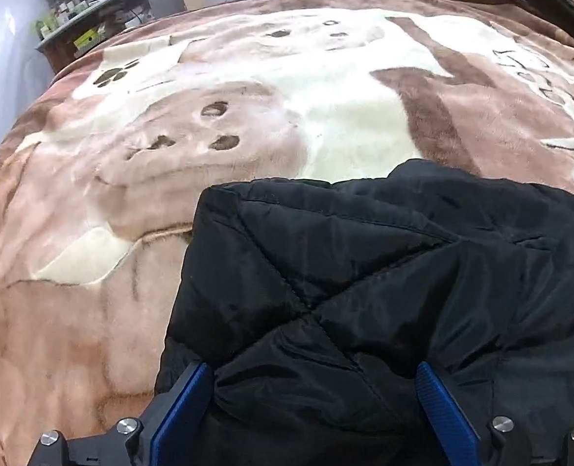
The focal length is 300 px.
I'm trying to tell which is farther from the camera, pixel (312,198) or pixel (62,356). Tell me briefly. Pixel (62,356), I'd say.
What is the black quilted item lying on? A brown and cream patterned blanket
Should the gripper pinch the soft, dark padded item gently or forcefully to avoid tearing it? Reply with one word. Gently
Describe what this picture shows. A black quilted garment lies on a soft brown, pink and cream patterned blanket, with the blue and black gripper fingers at the bottom edge.
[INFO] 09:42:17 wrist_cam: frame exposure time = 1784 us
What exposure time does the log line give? 1784 us
